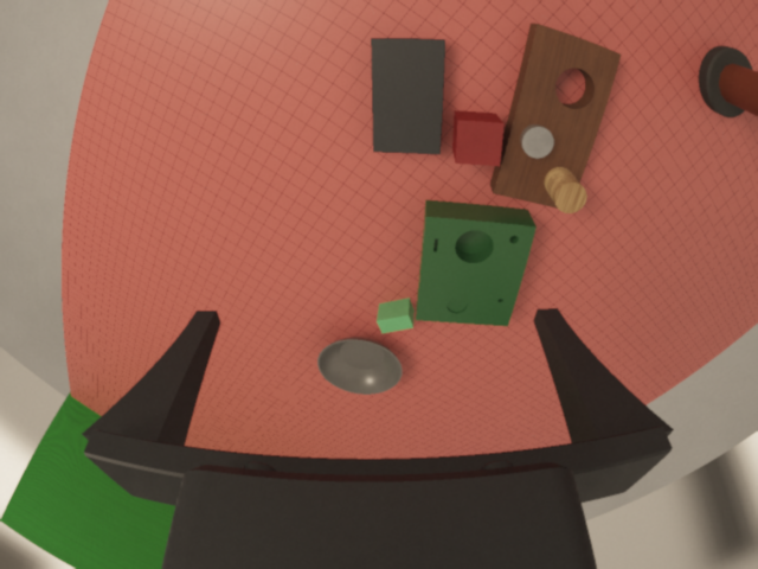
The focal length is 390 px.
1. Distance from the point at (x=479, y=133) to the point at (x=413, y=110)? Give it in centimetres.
7.1
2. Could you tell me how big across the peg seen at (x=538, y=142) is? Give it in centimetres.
3.5
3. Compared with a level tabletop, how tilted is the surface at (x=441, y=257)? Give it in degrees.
1
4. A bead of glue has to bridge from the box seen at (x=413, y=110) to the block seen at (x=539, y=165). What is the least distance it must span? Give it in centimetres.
6.7
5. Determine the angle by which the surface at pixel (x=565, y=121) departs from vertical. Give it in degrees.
90
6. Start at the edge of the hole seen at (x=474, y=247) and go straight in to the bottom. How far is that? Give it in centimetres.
2.1
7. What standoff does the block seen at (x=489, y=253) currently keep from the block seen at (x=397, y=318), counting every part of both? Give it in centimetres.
0.9
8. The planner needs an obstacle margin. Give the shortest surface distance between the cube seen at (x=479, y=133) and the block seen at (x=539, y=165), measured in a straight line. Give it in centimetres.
0.7
